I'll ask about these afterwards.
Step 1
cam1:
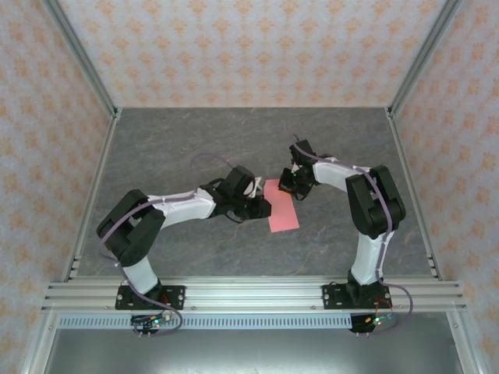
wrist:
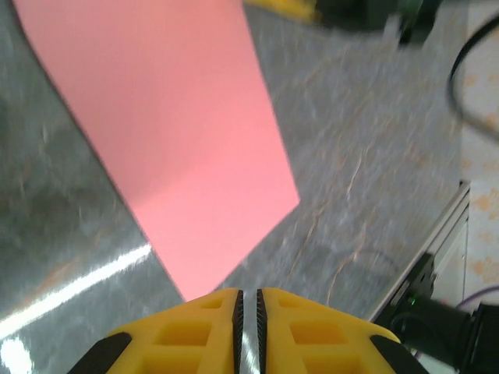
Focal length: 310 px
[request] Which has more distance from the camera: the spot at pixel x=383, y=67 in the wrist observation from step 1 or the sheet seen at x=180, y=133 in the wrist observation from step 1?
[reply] spot at pixel x=383, y=67 in the wrist observation from step 1
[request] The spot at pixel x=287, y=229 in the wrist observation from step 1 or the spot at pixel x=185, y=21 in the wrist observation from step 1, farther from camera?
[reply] spot at pixel x=287, y=229 in the wrist observation from step 1
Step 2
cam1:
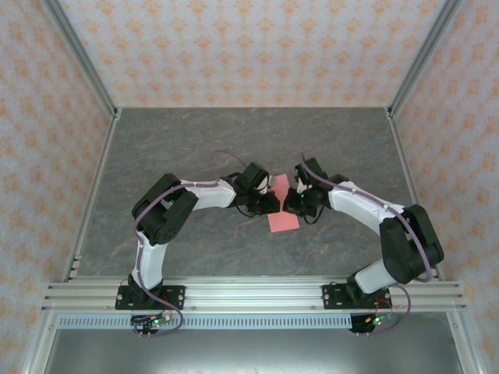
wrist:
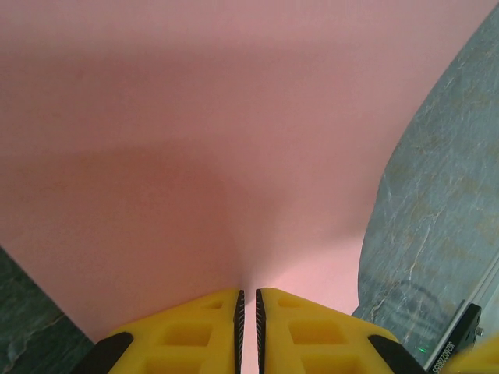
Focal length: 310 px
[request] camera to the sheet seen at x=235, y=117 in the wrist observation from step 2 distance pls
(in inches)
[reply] 3.2
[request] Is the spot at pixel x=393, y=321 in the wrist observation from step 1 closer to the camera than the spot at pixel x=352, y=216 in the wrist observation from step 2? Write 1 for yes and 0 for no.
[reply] 0
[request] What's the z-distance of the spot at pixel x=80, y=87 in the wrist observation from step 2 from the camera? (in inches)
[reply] 2.2
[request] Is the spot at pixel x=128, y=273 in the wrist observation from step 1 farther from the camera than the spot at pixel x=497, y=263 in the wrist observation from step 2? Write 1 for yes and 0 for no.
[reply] 0
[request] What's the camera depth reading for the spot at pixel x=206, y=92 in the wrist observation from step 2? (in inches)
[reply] 2.9
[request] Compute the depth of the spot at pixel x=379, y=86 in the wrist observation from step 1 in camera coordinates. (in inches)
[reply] 10.2
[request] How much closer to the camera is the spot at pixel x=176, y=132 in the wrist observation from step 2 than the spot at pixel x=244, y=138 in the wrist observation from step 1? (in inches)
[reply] 3.6
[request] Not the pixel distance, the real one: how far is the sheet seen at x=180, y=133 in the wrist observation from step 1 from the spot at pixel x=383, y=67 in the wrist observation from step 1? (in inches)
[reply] 8.2
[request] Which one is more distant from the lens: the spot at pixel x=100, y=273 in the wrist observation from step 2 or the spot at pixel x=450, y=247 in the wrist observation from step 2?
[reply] spot at pixel x=450, y=247 in the wrist observation from step 2
